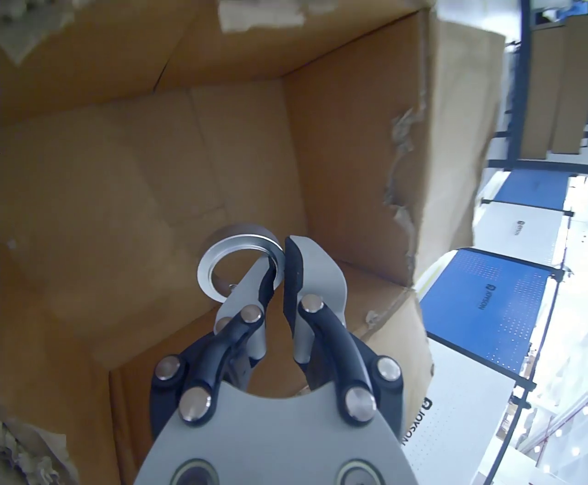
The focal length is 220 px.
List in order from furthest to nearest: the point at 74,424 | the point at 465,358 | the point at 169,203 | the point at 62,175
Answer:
the point at 465,358 → the point at 169,203 → the point at 62,175 → the point at 74,424

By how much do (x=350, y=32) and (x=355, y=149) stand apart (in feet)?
0.31

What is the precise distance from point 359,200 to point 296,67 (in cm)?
15.0

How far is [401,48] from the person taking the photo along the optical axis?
0.481ft

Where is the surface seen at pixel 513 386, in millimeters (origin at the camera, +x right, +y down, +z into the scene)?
(1467, 903, 1249)

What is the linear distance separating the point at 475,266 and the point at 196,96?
2.65 meters

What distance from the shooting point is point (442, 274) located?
81.65 inches

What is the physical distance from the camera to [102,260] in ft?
0.62

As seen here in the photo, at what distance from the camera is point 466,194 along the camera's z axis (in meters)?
0.24

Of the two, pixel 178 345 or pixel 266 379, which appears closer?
pixel 266 379

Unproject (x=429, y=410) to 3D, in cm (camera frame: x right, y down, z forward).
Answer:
(93.9, 107.5, 134.3)

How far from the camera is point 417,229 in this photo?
0.20 meters

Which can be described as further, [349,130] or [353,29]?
[349,130]

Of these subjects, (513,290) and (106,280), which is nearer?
(106,280)

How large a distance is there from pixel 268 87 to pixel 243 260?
0.660 ft

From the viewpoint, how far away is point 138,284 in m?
0.21

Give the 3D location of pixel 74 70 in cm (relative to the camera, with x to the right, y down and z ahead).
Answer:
(-10.4, -8.7, 9.9)

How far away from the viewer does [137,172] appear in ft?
0.62

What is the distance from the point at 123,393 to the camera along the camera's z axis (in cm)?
18.9

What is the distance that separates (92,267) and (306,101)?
0.855 feet

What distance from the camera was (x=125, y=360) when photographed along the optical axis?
222 mm

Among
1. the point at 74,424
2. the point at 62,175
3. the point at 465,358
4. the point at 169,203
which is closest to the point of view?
the point at 74,424

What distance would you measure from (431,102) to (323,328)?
0.19 meters
